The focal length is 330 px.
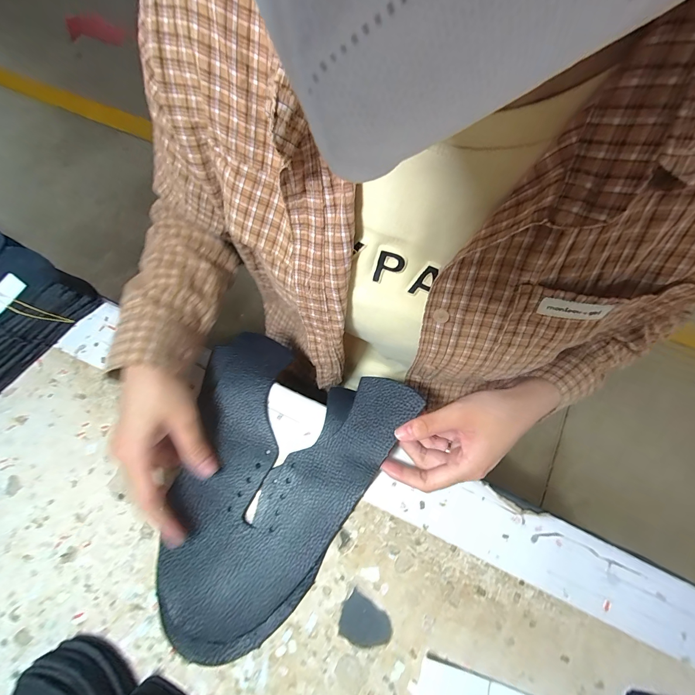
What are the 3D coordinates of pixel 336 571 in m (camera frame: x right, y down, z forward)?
(-0.009, 0.192, 0.285)

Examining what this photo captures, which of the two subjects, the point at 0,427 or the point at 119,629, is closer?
the point at 119,629

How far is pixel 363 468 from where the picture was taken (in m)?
0.297

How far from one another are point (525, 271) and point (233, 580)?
322mm

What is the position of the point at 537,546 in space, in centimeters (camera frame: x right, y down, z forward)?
(16.3, 17.0, 28.4)

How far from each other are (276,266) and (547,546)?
0.324 meters

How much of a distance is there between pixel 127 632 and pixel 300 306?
0.307m

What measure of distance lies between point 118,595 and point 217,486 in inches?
4.65

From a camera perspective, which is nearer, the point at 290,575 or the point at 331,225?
the point at 331,225

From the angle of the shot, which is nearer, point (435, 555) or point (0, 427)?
point (435, 555)

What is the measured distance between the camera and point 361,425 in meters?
0.309

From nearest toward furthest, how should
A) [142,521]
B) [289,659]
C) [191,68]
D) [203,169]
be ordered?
[191,68], [203,169], [289,659], [142,521]

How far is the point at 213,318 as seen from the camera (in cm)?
34.8

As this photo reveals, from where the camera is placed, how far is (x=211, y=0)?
163 millimetres

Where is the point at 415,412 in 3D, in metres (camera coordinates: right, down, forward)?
(0.061, 0.058, 0.297)

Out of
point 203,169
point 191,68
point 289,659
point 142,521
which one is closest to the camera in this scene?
point 191,68

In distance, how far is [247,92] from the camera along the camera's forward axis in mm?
183

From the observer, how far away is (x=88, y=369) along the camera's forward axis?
13.73 inches

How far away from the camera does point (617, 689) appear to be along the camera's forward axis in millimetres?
255

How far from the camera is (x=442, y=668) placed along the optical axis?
0.262 meters

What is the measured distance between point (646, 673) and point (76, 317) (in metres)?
0.605

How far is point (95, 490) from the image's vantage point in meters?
0.311

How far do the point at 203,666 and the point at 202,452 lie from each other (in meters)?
0.167
